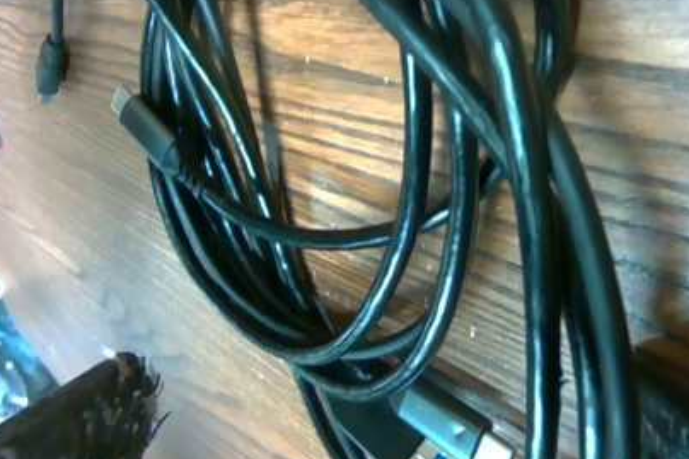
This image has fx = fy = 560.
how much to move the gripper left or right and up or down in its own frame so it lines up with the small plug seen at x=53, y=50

left: 13.5 cm, up: 2.9 cm

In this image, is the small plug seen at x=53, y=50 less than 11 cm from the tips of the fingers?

no

